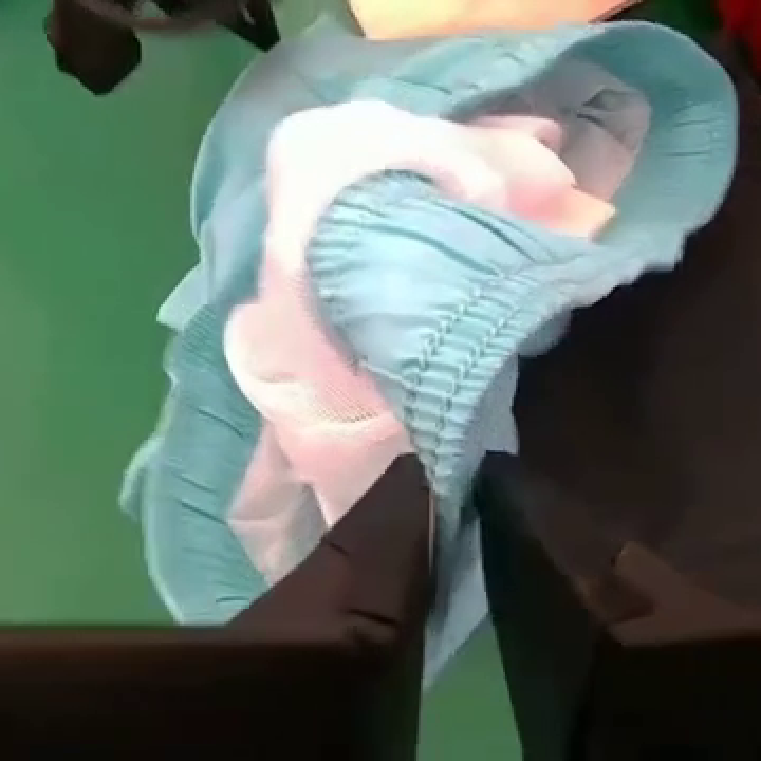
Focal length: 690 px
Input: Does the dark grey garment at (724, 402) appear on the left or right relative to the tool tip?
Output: right
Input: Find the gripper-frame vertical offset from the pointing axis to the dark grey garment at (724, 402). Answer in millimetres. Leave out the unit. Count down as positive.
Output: 74
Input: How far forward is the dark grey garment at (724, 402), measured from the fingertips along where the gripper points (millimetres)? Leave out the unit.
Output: 221
